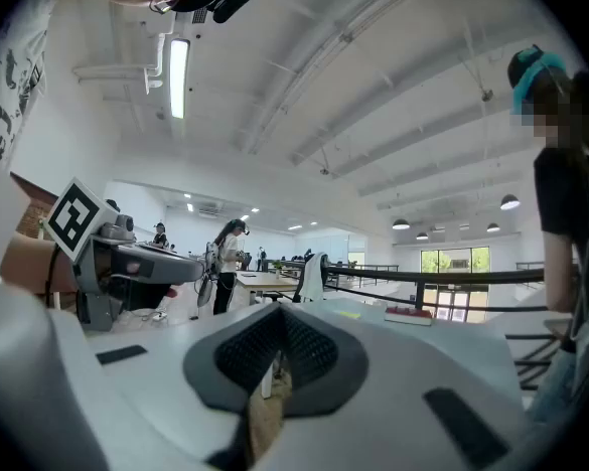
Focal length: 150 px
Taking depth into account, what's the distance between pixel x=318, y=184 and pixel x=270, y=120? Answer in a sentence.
The distance is about 2.56 m.
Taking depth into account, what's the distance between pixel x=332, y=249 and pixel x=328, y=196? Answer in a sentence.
The distance is about 2.23 m.
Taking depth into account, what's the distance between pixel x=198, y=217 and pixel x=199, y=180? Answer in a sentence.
The distance is about 3.70 m.
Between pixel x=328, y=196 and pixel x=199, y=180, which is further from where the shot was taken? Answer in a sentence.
Pixel x=328, y=196, it's more distant.
